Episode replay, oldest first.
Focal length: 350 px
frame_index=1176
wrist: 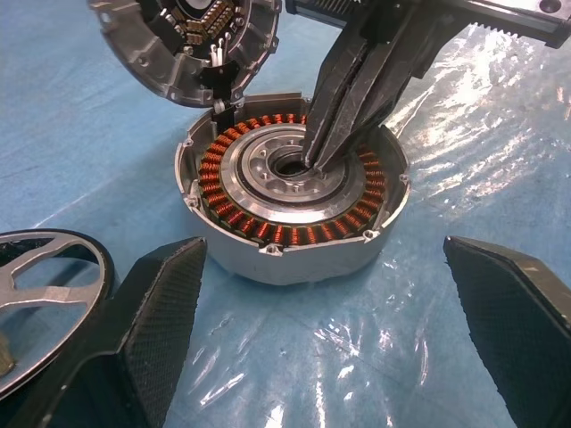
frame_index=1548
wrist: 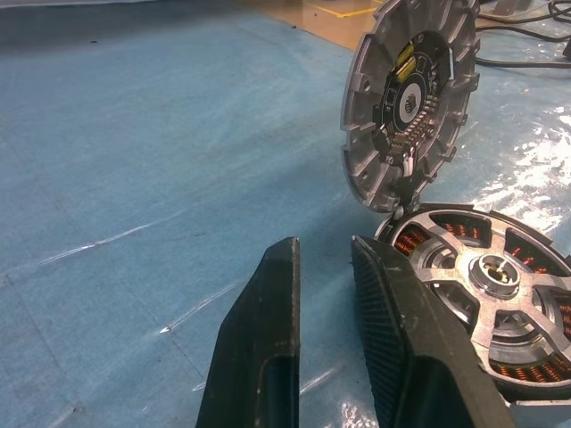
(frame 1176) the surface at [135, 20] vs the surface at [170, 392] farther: The surface at [135, 20]
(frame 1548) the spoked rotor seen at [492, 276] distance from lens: 5.5 inches
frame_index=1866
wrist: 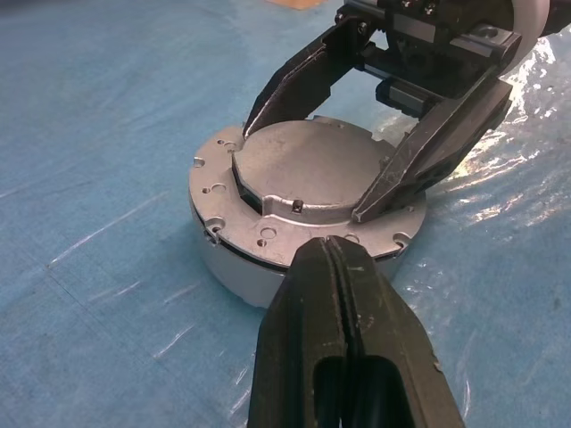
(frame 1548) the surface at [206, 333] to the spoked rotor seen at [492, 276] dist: 4.7 inches
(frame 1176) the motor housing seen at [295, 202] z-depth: 5.4 inches
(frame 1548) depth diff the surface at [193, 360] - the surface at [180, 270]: -1.2 inches
